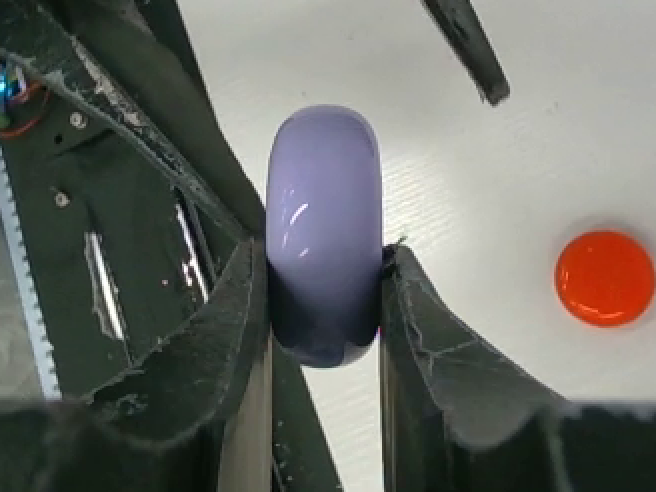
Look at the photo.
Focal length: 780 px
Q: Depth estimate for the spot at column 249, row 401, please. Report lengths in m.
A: Estimated at 0.080 m.
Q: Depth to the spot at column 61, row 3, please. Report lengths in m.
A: That's 0.144 m.
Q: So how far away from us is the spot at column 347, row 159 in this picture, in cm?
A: Approximately 13.2 cm.
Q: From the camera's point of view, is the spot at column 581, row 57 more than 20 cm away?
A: Yep
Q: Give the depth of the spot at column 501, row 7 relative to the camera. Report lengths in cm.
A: The camera is 43.8 cm from the spot at column 501, row 7.
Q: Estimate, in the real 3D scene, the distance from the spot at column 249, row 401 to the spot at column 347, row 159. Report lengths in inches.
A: Just about 2.4 in.
